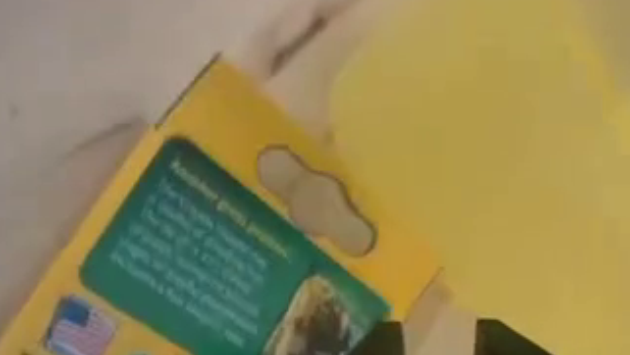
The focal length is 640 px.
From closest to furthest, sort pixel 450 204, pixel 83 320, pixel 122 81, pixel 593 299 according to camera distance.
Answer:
1. pixel 83 320
2. pixel 122 81
3. pixel 450 204
4. pixel 593 299

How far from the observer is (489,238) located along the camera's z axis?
0.191 metres

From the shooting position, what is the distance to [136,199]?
0.115 m

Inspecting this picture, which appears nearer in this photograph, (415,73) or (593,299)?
(415,73)

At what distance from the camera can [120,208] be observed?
113 millimetres

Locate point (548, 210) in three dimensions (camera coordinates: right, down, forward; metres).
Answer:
(0.082, 0.012, 0.216)

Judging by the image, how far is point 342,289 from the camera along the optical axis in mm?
135

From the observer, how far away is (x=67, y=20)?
12.6 centimetres

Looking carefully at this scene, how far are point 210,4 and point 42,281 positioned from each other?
0.241 ft

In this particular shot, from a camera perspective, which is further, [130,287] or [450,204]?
[450,204]

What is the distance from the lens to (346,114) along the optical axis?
16.6 centimetres

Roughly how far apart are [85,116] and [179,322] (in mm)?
42

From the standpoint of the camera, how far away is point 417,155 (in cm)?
17.9

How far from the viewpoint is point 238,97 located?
131 millimetres

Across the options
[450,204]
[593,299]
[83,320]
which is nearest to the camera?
[83,320]

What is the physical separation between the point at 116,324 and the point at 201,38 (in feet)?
0.217

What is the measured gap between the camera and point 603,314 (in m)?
0.223

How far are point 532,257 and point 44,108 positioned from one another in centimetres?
15.1

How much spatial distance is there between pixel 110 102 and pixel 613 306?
19.4 centimetres

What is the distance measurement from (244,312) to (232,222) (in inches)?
0.69

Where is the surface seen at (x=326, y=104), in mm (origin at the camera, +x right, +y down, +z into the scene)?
(3, -18, 162)

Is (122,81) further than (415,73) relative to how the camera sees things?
No

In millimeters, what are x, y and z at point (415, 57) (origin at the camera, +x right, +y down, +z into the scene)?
(30, -35, 191)
